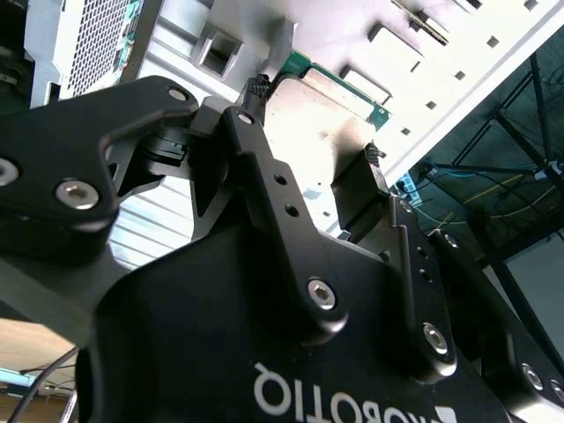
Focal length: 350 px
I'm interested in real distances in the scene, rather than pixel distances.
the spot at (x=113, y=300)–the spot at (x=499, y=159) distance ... 158.8 centimeters.
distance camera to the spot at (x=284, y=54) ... 25.6 centimeters.
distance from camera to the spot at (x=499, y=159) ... 135.8 centimeters.
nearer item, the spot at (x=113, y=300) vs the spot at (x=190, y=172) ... The spot at (x=113, y=300).
